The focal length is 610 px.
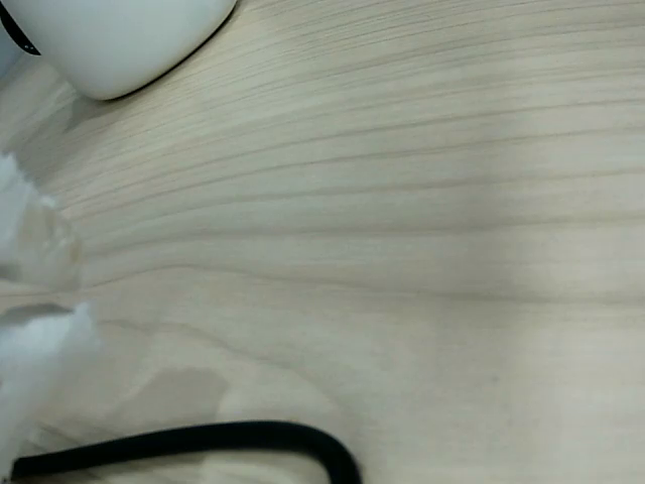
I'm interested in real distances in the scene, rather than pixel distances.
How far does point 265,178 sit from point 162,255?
26mm

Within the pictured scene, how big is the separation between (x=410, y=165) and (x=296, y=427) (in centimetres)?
4.7

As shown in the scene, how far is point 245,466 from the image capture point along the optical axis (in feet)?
0.254

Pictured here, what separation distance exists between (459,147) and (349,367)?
4.1 cm

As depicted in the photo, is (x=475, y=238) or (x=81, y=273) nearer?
(x=475, y=238)

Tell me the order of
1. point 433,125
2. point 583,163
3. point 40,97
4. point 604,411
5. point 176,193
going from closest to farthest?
point 604,411, point 583,163, point 433,125, point 176,193, point 40,97

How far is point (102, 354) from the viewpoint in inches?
4.21

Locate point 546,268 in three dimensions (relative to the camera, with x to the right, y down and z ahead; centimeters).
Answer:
(2.6, 0.2, 7.6)

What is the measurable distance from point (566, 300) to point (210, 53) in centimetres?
14.1

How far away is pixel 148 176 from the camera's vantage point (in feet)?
0.459

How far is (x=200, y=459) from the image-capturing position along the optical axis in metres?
0.081

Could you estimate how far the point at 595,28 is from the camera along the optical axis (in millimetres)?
101

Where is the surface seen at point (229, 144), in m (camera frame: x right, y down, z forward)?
(-0.027, -0.025, 0.131)

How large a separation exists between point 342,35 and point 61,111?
0.465ft

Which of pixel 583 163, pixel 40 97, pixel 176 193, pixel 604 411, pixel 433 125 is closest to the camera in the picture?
pixel 604 411

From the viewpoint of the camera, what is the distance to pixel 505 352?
7.2 cm

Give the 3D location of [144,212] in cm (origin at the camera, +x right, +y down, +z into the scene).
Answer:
(-4.7, -1.0, 13.0)

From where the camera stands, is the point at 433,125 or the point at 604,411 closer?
the point at 604,411

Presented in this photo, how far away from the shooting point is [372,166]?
10.4 centimetres

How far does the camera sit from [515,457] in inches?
2.47

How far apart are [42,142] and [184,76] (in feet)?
0.263

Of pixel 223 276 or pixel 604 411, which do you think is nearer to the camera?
pixel 604 411

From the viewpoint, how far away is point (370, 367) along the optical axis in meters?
0.079
